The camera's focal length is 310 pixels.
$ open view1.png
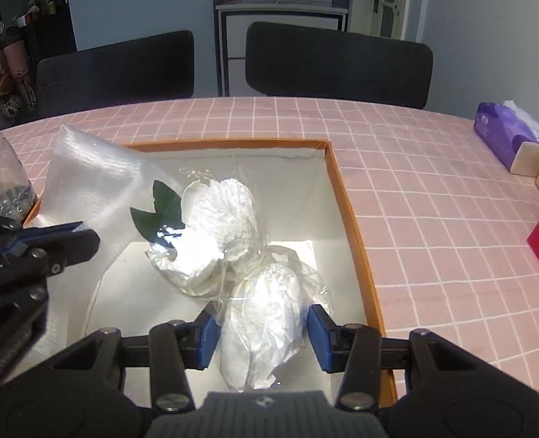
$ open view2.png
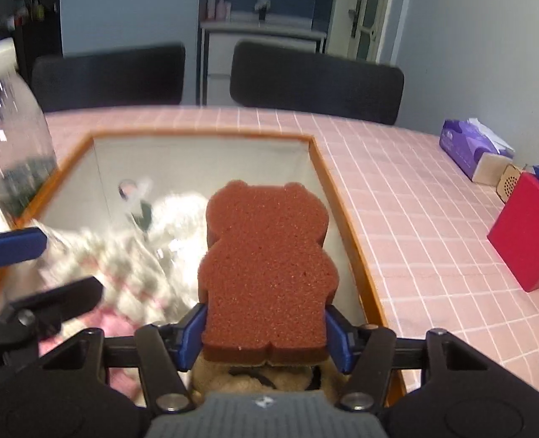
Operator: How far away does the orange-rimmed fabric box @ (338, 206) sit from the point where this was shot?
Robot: ~210 mm.
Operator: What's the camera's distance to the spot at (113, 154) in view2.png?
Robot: ~277 mm.
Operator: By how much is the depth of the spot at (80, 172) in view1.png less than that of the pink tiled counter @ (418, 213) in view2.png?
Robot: 245 mm.
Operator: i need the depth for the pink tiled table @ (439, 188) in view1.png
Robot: ~387 mm.
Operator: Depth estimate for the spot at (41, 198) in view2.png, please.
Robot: ~184 mm.
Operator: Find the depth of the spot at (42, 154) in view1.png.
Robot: ~454 mm.
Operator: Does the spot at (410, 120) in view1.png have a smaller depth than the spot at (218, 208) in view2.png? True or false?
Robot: False.
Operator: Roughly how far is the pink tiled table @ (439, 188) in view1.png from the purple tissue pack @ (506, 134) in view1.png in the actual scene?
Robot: ~223 mm.
